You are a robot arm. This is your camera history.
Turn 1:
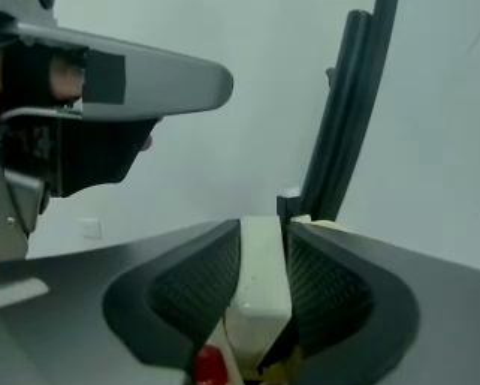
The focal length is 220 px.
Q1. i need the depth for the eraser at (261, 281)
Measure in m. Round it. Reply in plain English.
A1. 0.12 meters or so.

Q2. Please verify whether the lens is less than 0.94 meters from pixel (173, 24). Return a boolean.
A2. True

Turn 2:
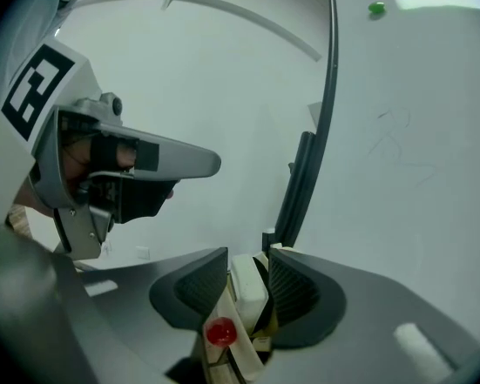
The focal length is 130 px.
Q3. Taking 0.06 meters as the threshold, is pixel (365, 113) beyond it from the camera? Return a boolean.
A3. True

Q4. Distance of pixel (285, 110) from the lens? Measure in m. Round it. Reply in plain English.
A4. Around 0.74 meters.

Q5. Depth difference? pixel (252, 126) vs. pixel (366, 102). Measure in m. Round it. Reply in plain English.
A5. Looks like 0.62 meters.

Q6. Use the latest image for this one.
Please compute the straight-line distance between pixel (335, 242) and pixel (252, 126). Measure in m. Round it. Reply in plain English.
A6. Just about 0.74 meters.

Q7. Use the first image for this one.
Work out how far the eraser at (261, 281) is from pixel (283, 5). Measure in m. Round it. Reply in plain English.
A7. ~0.78 meters

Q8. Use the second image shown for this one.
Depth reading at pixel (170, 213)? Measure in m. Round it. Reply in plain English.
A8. 0.71 meters or so.

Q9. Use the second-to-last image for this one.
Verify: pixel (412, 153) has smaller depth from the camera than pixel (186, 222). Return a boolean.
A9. True

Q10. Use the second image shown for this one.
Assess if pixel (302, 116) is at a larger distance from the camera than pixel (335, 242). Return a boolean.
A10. True

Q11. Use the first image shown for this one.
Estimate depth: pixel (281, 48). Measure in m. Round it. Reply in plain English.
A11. I'd estimate 0.63 meters.

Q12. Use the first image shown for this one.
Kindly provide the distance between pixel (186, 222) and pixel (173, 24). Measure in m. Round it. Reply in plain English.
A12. Estimated: 0.69 meters.

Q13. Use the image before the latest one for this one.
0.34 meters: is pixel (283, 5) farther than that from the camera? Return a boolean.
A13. True

